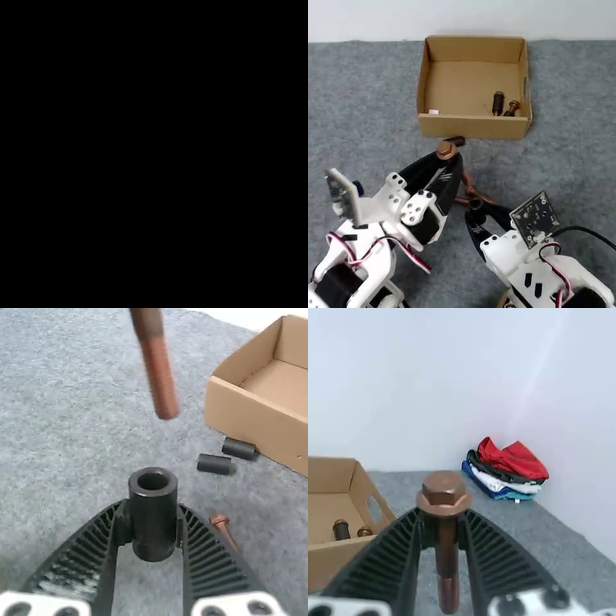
### I want the one farther from the camera, point (282, 440) or the sleeve located at (152, 497).
A) point (282, 440) B) the sleeve located at (152, 497)
A) point (282, 440)

### Depth reading at point (16, 332)?
A) 52.2 centimetres B) 29.7 centimetres
A) 52.2 centimetres

### what is distance of point (105, 321) to the camera
A) 184.4 centimetres B) 343.0 centimetres C) 99.2 centimetres D) 53.3 centimetres
D) 53.3 centimetres

